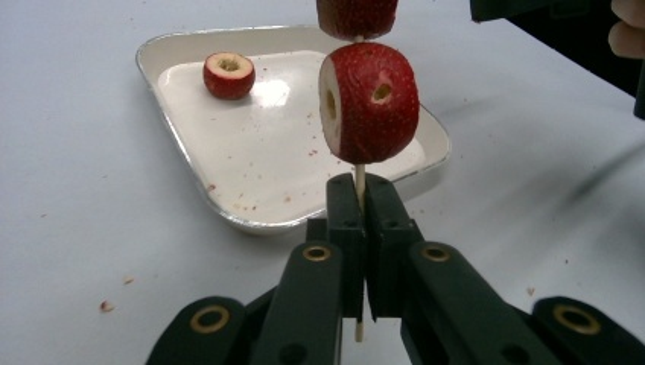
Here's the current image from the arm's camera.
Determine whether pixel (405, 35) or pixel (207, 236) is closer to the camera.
Pixel (207, 236)
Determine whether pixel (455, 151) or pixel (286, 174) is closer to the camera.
Pixel (286, 174)
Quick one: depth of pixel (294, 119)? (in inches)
7.9 inches
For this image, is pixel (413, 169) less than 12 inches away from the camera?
Yep
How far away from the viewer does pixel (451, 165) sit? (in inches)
8.5 inches
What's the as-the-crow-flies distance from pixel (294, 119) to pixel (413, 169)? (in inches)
3.1 inches
